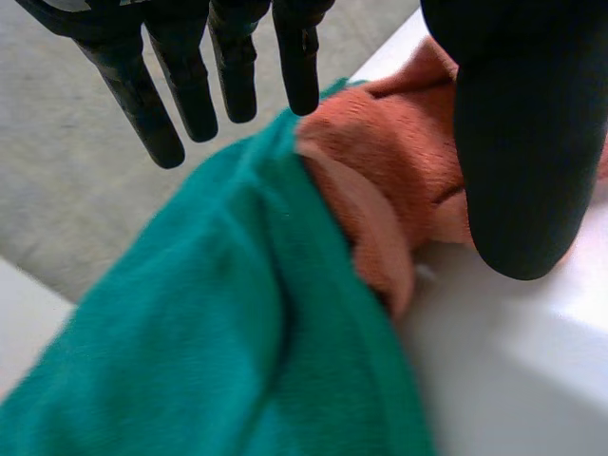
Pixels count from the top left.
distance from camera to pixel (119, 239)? 0.486 metres
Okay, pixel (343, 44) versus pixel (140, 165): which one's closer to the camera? pixel (140, 165)
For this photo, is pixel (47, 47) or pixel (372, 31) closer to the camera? pixel (47, 47)
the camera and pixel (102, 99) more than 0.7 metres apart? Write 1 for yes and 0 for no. 0
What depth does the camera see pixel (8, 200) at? 0.433 metres
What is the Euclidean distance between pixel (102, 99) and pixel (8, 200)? 0.162 metres
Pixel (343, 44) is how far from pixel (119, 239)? 0.429 metres
